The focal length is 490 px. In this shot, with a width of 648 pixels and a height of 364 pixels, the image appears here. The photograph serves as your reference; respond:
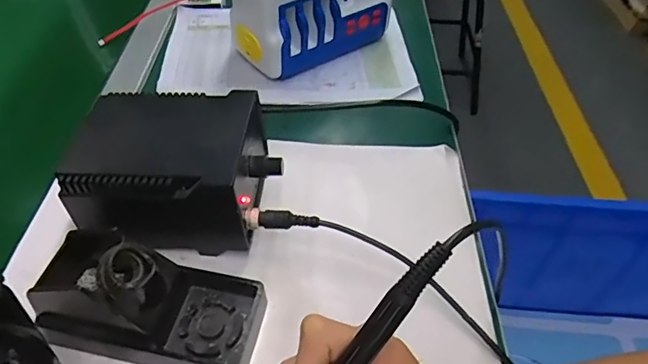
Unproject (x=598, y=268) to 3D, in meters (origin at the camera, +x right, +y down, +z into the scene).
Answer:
(0.415, 0.131, 0.771)

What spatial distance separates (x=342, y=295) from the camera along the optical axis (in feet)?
1.27

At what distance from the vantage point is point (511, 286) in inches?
33.35

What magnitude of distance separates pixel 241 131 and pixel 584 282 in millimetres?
669

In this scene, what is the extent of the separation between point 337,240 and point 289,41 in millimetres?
242

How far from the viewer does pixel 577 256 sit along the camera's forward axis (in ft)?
2.50

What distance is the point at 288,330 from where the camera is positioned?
373 millimetres

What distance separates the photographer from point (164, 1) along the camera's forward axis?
0.66m

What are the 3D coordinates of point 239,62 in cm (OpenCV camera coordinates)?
(-10.1, -14.3, 58.6)

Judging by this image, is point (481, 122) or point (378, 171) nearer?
point (378, 171)

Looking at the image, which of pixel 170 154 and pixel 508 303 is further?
pixel 508 303

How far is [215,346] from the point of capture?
351mm

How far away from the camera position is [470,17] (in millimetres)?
1552

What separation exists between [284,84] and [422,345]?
0.32 m

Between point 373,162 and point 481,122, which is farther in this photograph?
point 481,122

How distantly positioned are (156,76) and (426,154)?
306 mm

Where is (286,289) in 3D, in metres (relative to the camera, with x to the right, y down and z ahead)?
(-0.030, 0.086, 0.395)

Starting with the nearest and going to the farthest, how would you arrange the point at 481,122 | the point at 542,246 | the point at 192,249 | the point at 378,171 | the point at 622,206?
1. the point at 192,249
2. the point at 378,171
3. the point at 622,206
4. the point at 542,246
5. the point at 481,122

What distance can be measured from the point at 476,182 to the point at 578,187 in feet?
1.05

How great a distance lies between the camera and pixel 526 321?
85.6 centimetres

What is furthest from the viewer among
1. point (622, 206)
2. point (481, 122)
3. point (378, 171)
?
point (481, 122)

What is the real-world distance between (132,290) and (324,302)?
14.4 centimetres

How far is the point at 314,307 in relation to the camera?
384mm
